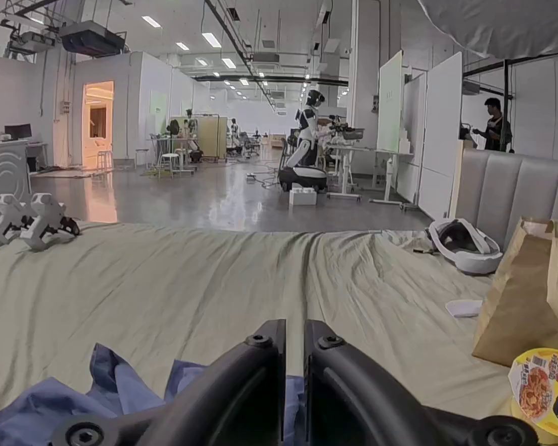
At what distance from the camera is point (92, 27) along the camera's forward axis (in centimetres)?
450.4

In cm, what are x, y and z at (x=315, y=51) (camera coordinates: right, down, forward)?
(91.6, -455.3, 666.2)

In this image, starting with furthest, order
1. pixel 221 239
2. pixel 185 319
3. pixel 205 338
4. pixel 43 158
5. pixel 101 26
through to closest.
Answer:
1. pixel 43 158
2. pixel 101 26
3. pixel 221 239
4. pixel 185 319
5. pixel 205 338

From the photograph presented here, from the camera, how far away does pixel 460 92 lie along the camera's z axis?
209.6 cm

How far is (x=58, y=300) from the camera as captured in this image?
1.658 ft

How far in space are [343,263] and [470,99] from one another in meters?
9.123

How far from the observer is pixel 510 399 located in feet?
0.935

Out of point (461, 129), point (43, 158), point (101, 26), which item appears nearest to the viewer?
point (461, 129)

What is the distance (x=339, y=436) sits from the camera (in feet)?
0.224

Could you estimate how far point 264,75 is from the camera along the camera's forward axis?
6.810 metres

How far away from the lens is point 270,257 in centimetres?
80.9

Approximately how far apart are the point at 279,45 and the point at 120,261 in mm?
8014

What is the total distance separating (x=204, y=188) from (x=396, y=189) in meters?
3.091

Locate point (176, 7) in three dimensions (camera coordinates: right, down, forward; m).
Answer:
(-2.579, -5.138, 5.333)

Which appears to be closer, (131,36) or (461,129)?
(461,129)

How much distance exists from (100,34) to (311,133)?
18.386 feet

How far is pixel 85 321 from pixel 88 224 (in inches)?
27.97

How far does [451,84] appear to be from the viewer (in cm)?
225.8

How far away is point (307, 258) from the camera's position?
817 mm

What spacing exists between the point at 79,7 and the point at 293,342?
8.211m

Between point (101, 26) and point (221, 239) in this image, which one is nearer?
point (221, 239)

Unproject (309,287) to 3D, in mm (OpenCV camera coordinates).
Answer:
(71, 151, 659)
